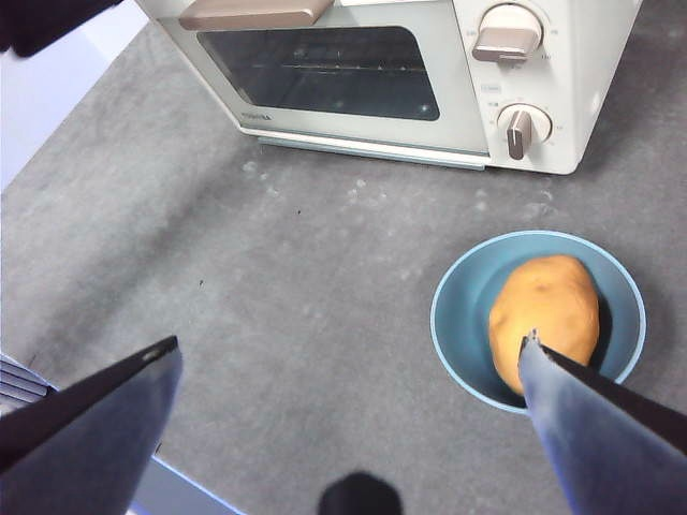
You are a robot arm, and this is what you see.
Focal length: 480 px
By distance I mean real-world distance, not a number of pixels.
- how far pixel <521, 209> from pixel <292, 153>
Spell it out.
- Twenty-seven centimetres.
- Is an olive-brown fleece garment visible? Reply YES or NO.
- NO.
- The potato at <544, 307> and pixel <115, 446>: distance? Spell it out.
- Twenty-five centimetres.
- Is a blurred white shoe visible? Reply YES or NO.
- NO.
